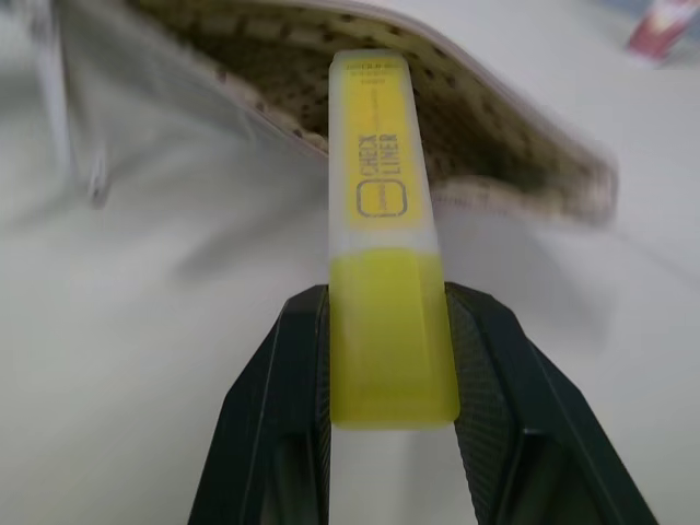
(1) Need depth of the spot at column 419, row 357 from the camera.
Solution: The depth of the spot at column 419, row 357 is 8.3 centimetres.
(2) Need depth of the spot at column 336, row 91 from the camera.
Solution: The depth of the spot at column 336, row 91 is 12.6 centimetres.
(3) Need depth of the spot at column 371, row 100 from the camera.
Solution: The depth of the spot at column 371, row 100 is 12.4 centimetres.
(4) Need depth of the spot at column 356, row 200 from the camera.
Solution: The depth of the spot at column 356, row 200 is 10.4 centimetres.
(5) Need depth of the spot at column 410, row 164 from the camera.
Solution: The depth of the spot at column 410, row 164 is 11.1 centimetres.
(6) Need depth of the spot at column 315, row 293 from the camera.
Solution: The depth of the spot at column 315, row 293 is 8.5 centimetres.
